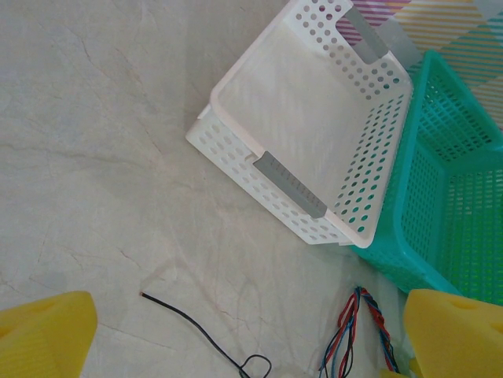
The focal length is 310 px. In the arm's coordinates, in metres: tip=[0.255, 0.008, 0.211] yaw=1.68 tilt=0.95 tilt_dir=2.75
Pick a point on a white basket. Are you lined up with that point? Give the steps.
White basket: at (314, 134)
Going straight down, the gripper lands at: (111, 302)
Error right in the picture ≈ 0.230 m
Error up in the picture ≈ 0.213 m
Picture right, in the arm's axes = (cos(yaw), sin(yaw)) = (cos(1.68), sin(1.68)) = (-0.109, 0.994)
Picture up, in the arm's axes = (-sin(yaw), cos(yaw)) = (-0.994, -0.109)
Move = error right × picture right + error up × picture up = 0.230 × (-0.109, 0.994) + 0.213 × (-0.994, -0.109) = (-0.237, 0.205) m
Target = tip + move = (0.255, 0.008) + (-0.237, 0.205) = (0.018, 0.213) m
Length of the move = √((-0.237)² + 0.205²) = 0.313 m
Lined up (within 0.02 m)? 0.313 ≥ 0.02, so no
